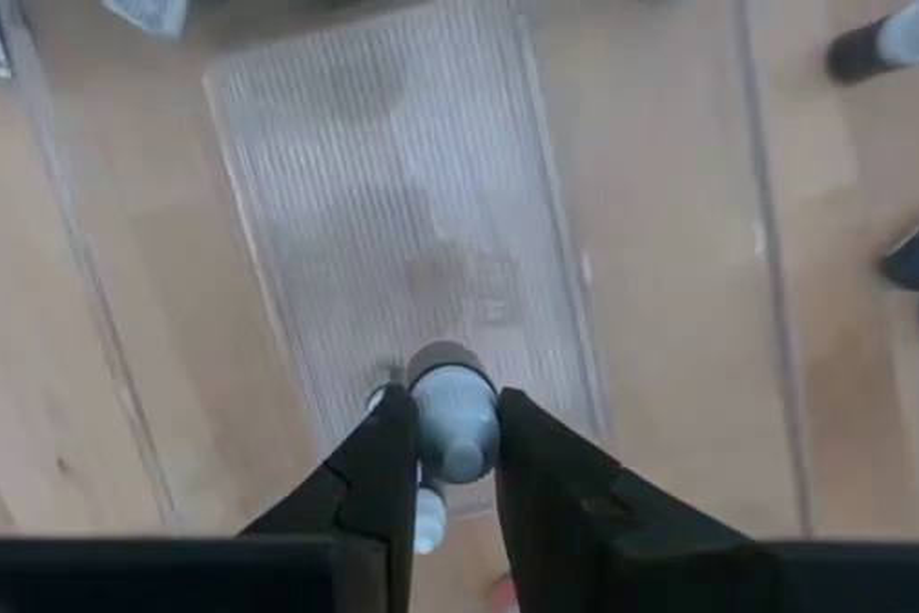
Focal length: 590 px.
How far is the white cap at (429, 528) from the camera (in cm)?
20.9
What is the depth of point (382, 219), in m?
0.232
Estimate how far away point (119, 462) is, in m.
0.248
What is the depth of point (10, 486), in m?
0.249
